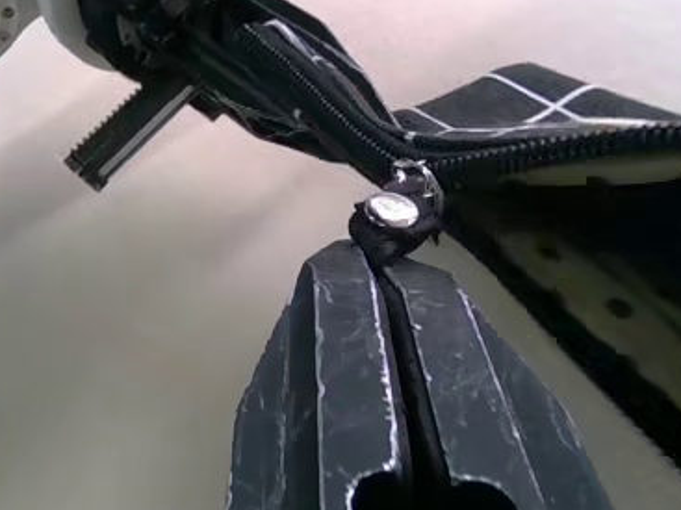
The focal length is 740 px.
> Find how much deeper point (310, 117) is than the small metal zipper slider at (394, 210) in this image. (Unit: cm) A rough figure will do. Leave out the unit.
4
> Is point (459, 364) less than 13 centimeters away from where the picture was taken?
yes
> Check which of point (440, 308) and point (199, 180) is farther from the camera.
point (199, 180)
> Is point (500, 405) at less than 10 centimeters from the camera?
yes
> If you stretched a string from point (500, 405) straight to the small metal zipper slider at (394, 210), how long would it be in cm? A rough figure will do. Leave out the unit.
4
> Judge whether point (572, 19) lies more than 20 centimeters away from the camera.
yes
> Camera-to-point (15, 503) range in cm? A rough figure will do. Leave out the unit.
22
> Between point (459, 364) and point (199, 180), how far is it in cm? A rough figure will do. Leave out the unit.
21
